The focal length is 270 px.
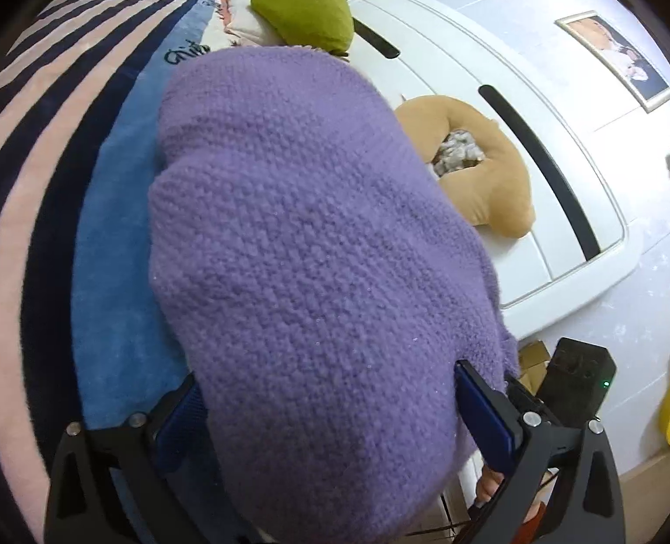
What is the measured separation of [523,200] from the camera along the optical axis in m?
0.431

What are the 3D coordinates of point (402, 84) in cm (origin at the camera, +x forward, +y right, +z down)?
(64.5, 20.3, -56.8)

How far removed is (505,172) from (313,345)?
55.6 cm

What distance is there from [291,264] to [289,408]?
0.144 ft

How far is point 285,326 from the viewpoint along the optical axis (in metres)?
0.077

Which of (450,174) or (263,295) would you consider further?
(450,174)

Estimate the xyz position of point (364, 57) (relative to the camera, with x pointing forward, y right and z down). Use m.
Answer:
(0.719, 0.103, -0.760)

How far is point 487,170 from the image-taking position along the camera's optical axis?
1.500 feet

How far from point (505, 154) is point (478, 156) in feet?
0.206

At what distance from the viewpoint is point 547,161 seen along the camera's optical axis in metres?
0.457

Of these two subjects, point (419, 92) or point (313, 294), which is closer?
point (313, 294)

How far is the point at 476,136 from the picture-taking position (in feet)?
1.528

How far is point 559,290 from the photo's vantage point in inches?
17.53

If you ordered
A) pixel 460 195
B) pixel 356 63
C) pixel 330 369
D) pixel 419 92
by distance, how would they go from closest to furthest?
pixel 330 369 < pixel 460 195 < pixel 419 92 < pixel 356 63

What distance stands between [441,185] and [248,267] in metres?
0.517

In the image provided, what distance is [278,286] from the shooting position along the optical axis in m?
0.078

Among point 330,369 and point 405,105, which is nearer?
point 330,369

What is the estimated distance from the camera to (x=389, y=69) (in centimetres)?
66.8

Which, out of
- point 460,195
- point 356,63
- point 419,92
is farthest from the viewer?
point 356,63

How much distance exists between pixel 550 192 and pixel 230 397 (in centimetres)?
70.1

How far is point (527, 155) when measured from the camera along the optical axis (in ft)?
1.585

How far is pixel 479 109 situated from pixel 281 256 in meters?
0.741

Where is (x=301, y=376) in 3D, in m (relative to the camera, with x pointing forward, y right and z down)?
(0.074, -0.010, 0.031)
